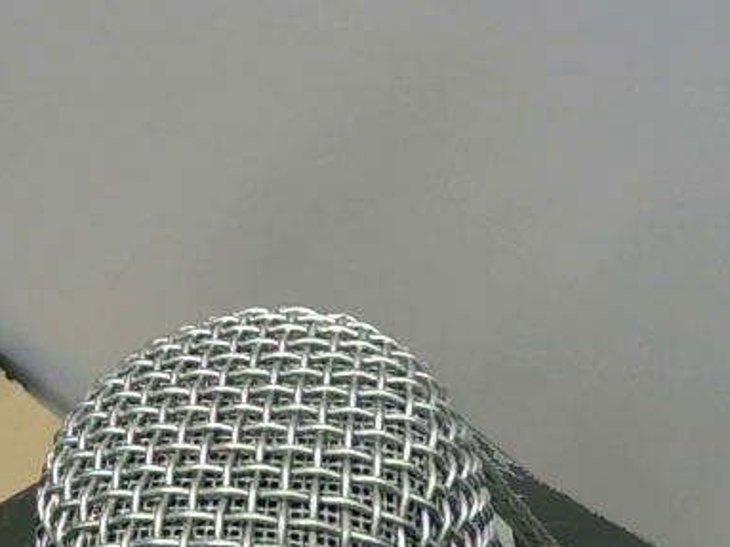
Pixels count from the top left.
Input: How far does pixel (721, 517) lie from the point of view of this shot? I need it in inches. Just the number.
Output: 11.0
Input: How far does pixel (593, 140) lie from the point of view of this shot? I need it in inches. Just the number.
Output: 9.1
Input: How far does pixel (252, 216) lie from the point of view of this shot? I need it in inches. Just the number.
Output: 13.2
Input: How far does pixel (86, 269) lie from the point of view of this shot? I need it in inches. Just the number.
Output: 17.6
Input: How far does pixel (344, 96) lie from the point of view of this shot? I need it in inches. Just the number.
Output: 10.7
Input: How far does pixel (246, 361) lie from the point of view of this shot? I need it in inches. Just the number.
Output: 3.4
